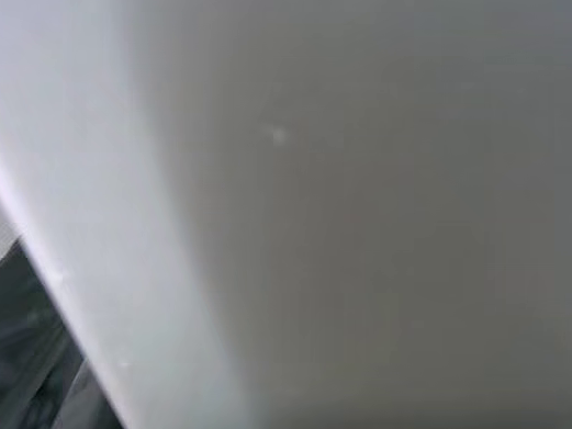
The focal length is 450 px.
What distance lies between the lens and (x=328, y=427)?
90 millimetres

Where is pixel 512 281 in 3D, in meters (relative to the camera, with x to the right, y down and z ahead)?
(0.041, 0.012, 0.082)

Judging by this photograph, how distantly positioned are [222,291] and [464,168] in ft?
0.176

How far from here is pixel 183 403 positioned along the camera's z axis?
0.088 m

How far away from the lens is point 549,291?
0.081 m

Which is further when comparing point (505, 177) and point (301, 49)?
point (505, 177)

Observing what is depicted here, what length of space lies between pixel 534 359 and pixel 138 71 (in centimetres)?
8.4

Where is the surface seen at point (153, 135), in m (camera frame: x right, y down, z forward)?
(-0.021, -0.012, 0.068)

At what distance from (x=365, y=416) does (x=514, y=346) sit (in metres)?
0.031

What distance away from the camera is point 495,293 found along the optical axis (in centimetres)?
7.9

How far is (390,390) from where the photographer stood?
3.36 inches

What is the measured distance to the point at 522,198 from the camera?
93mm

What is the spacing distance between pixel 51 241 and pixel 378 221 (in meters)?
0.061

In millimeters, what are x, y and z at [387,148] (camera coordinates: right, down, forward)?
(15, -10, 68)

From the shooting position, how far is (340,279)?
0.249 feet

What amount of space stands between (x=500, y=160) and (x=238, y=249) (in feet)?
0.184

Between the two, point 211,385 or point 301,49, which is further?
point 211,385

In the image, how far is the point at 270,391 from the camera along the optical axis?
0.087 metres

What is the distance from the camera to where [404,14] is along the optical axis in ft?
0.240

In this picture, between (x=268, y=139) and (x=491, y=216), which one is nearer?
(x=268, y=139)
